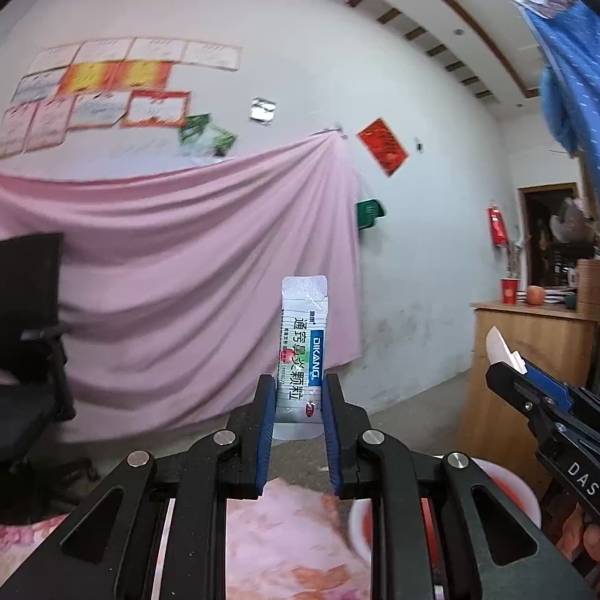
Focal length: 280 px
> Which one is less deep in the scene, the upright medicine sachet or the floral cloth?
The upright medicine sachet.
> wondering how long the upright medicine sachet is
75 millimetres.
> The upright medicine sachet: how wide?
20 millimetres.
